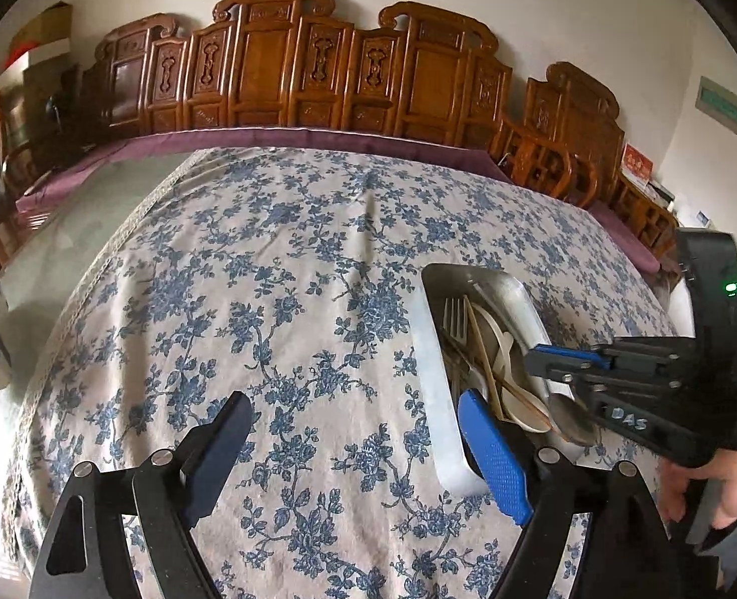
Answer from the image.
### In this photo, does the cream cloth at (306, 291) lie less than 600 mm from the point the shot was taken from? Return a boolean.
true

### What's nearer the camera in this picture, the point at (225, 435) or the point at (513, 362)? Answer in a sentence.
Of the point at (225, 435) and the point at (513, 362), the one in front from the camera's view is the point at (225, 435).

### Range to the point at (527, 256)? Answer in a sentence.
The point at (527, 256) appears at a camera distance of 452 mm.

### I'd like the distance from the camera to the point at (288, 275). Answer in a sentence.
From the viewpoint of this photo, the point at (288, 275) is 331 mm away.

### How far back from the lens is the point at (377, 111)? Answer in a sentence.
From where the picture was taken, the point at (377, 111) is about 1097 mm away.

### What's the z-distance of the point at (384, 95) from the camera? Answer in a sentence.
From where the picture was taken, the point at (384, 95) is about 1057 mm away.

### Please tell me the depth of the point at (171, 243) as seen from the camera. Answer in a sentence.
As far as I can tell, the point at (171, 243) is 337 mm from the camera.

